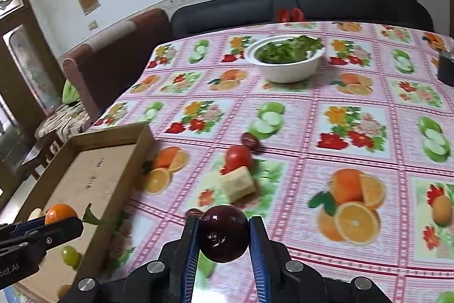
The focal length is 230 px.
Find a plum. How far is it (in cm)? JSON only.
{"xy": [223, 233], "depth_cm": 11.0}
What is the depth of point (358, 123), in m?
0.274
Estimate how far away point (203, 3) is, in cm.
146.0
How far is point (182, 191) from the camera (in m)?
0.277
